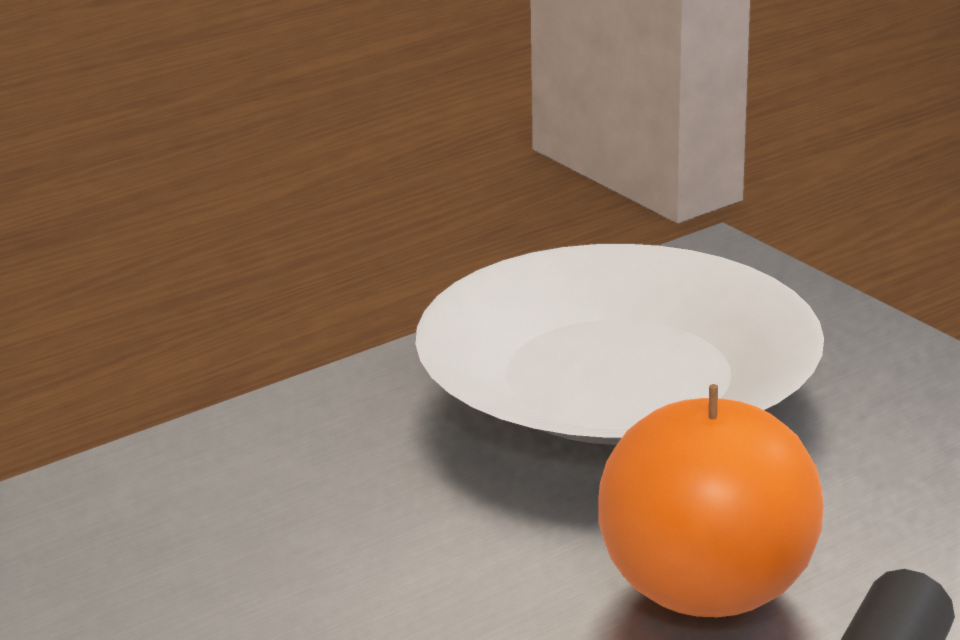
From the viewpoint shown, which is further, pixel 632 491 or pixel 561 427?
pixel 561 427

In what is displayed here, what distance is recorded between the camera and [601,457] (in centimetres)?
71.2

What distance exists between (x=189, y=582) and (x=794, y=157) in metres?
2.609

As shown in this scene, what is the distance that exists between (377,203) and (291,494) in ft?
7.851

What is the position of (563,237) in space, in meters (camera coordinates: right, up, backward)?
(0.114, 0.113, -2.965)

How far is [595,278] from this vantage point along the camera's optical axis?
0.798 metres

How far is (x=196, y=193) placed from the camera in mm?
3124

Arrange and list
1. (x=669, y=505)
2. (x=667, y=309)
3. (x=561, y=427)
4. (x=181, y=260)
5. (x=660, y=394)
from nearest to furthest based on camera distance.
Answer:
(x=669, y=505) → (x=561, y=427) → (x=660, y=394) → (x=667, y=309) → (x=181, y=260)

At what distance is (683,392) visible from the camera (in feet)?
2.430

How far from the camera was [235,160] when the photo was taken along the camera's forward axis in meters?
3.225

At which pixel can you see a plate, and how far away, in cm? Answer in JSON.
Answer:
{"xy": [615, 337], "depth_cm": 77.7}

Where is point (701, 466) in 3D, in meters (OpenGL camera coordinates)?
(0.062, -0.041, -0.602)

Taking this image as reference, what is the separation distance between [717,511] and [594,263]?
0.717ft

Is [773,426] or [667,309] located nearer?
[773,426]

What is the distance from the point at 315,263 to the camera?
2.913m

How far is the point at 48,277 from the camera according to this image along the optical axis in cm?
289.6

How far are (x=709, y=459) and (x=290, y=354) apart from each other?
2.109 meters

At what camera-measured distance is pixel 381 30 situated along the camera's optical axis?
369.9cm
